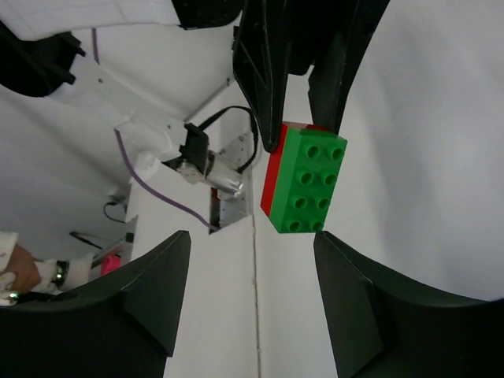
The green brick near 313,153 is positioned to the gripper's right.
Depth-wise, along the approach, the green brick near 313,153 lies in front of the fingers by 5 centimetres.
